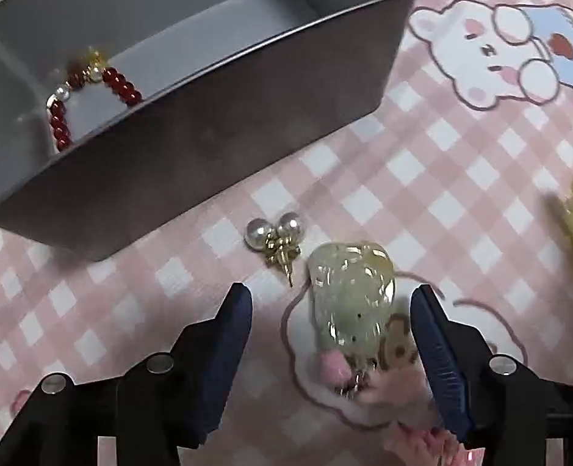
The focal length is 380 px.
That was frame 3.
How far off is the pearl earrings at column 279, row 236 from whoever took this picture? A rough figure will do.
14 centimetres

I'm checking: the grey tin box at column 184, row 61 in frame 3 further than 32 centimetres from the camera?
no

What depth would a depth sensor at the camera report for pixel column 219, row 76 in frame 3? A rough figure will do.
8 centimetres

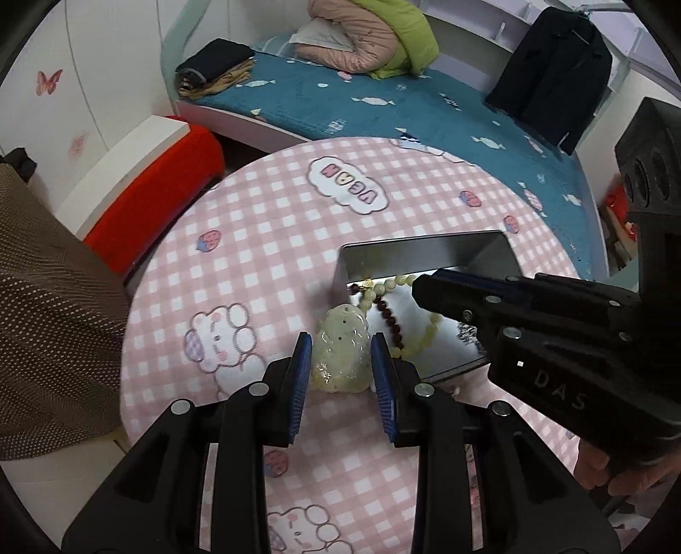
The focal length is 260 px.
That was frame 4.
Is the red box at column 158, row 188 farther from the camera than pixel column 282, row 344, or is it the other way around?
the red box at column 158, row 188

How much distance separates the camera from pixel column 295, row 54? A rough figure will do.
97 centimetres

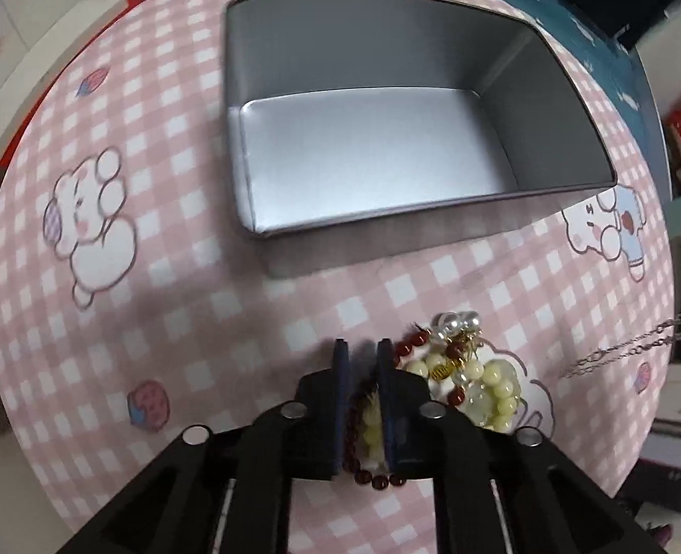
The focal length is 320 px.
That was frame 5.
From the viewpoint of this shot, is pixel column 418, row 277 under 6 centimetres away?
no

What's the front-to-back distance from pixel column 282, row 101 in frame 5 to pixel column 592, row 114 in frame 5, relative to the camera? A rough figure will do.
4 centimetres

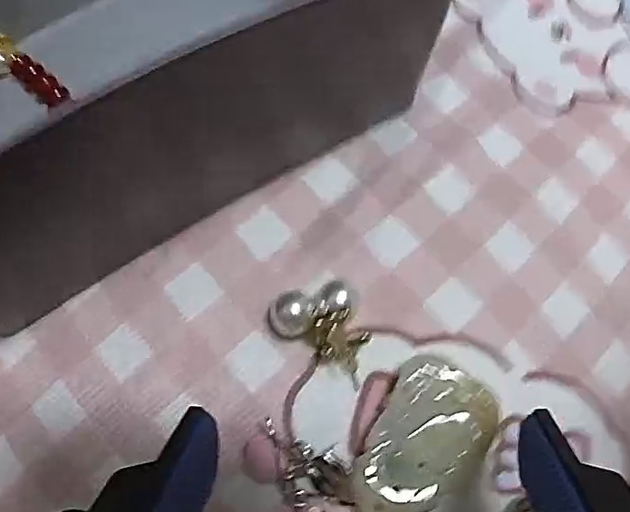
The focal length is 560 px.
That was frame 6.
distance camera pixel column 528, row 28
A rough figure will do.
18 centimetres

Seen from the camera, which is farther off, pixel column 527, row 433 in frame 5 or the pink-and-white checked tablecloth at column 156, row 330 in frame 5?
the pink-and-white checked tablecloth at column 156, row 330 in frame 5

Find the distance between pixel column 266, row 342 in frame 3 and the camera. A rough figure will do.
13 centimetres

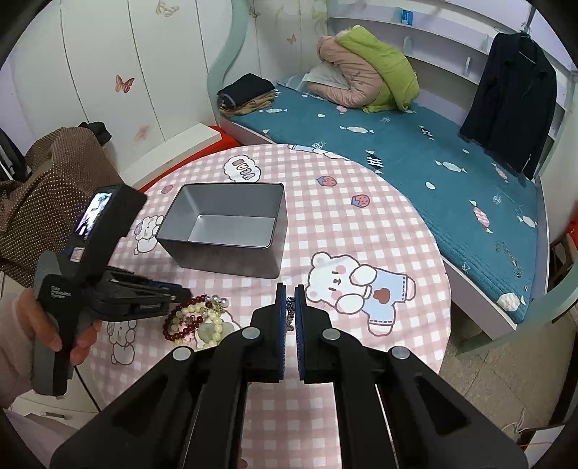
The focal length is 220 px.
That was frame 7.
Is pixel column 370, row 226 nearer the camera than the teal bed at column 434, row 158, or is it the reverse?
pixel column 370, row 226

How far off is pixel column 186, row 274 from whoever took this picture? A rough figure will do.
27 centimetres

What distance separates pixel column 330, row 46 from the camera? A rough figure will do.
98 centimetres

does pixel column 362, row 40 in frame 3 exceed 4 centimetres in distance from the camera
yes

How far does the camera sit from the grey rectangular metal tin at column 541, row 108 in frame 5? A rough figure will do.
12 centimetres

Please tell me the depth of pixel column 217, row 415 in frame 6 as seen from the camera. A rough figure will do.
13 centimetres

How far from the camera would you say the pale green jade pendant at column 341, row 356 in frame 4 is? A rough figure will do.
12 centimetres

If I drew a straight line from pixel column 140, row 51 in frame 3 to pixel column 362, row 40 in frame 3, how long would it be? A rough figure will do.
12 centimetres

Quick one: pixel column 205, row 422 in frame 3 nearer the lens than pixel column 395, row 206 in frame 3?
yes

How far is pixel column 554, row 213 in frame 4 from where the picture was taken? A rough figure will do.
73 centimetres

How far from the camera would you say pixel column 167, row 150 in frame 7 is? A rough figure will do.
108 centimetres

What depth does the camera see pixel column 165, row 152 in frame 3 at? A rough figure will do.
10 centimetres

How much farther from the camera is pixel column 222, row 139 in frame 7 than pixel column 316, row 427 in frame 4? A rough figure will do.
97 centimetres

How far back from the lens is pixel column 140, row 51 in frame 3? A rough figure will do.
16 centimetres

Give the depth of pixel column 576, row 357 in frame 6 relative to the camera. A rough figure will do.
14 centimetres

